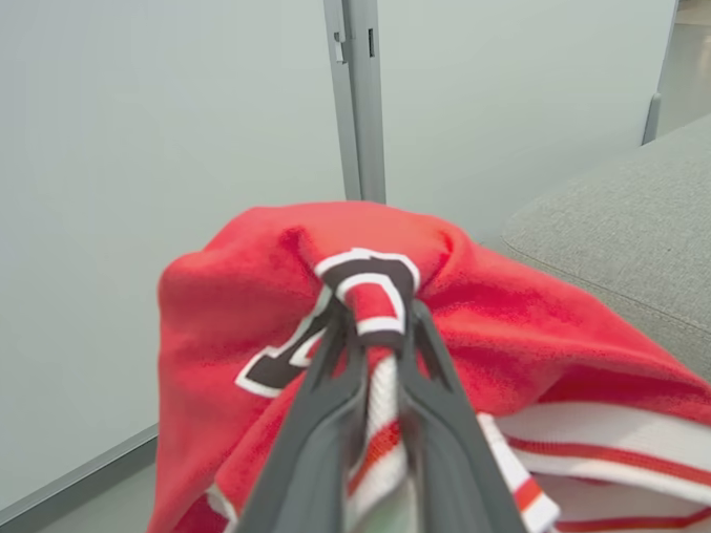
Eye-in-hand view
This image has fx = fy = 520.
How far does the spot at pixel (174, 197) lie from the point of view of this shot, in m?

0.596

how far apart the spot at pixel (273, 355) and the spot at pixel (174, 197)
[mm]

528

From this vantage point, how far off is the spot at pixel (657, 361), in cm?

11.3

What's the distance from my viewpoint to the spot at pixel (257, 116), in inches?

24.9

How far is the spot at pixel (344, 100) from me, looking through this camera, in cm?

70.9

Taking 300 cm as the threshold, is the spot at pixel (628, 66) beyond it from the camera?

no

